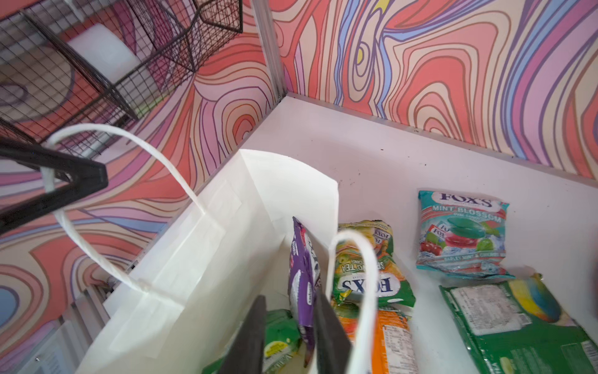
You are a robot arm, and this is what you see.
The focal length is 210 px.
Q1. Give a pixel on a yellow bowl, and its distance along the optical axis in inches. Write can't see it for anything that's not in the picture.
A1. can't see it

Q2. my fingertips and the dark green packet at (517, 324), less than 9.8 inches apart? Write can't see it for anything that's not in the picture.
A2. no

